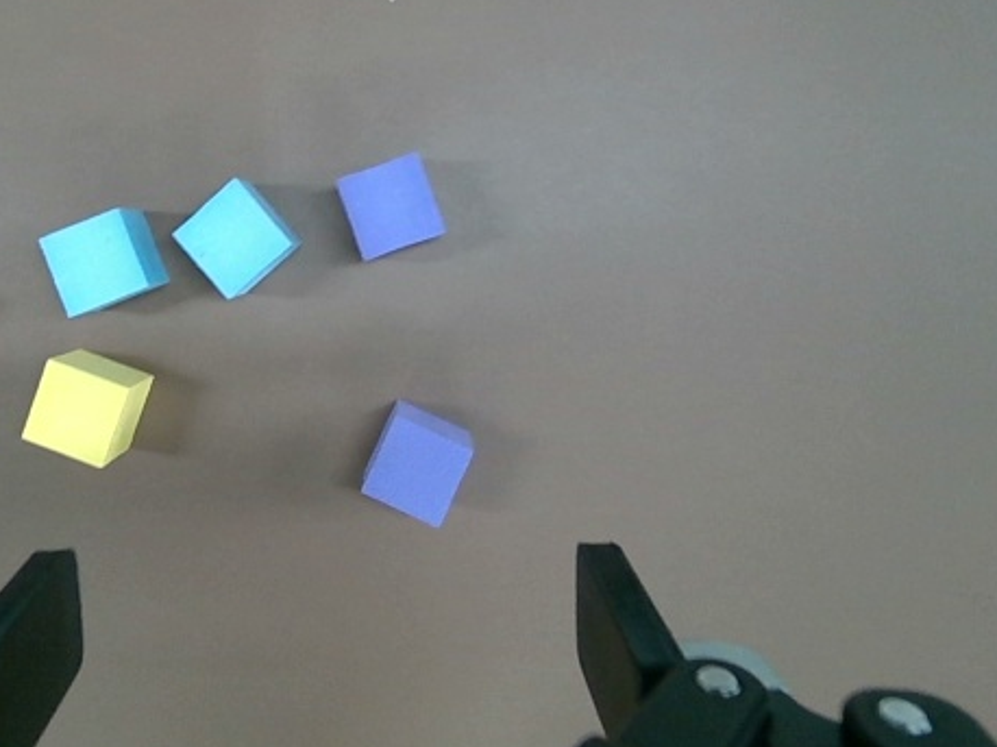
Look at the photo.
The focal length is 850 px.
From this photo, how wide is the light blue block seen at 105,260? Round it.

About 3 inches across.

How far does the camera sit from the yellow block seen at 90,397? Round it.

It's about 23 inches away.

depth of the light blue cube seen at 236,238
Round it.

Roughly 23 inches from the viewpoint.

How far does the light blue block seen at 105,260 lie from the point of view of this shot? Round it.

Around 23 inches.

